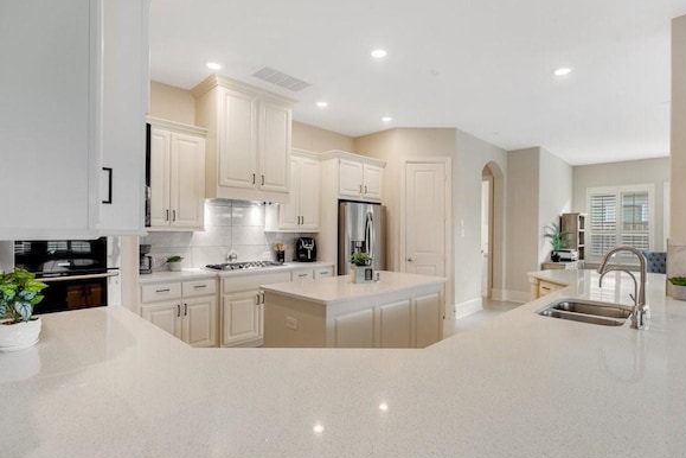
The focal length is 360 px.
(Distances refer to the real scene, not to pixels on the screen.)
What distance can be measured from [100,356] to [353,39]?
2.74 metres

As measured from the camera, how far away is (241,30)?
109 inches

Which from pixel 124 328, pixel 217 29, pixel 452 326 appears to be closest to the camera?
pixel 124 328

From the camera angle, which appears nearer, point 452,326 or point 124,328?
point 124,328

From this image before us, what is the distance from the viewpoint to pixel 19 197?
2.06 feet

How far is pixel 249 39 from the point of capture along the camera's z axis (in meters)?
2.91

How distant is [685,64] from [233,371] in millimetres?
3262

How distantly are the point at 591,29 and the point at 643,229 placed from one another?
266 inches

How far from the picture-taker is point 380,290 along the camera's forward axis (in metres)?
2.69

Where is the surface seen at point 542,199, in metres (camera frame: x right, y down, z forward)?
(3.62, -0.53, 6.55)

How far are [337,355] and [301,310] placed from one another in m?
1.38

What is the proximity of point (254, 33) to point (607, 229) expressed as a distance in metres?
8.47

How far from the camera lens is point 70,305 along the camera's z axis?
2.55 meters

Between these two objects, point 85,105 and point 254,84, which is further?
point 254,84

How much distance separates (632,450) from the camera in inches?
27.0

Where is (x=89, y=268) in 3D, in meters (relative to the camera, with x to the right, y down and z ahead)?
(-1.89, 0.30, 2.67)

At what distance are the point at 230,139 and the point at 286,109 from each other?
84cm

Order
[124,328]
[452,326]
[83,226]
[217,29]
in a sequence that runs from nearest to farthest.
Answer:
[83,226]
[124,328]
[217,29]
[452,326]

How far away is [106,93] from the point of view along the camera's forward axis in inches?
37.9

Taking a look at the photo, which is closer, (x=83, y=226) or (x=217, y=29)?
(x=83, y=226)

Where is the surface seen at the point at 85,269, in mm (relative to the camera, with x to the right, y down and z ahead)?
(-1907, 304, 2648)

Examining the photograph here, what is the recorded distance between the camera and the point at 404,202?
5.31 meters

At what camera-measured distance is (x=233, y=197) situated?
12.3 ft
